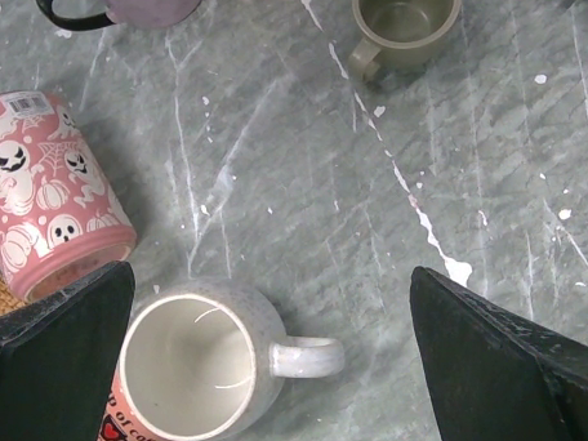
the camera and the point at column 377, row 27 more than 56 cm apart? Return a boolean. False
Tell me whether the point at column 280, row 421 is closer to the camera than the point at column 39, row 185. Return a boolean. False
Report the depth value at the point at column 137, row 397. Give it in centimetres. 27.6 cm
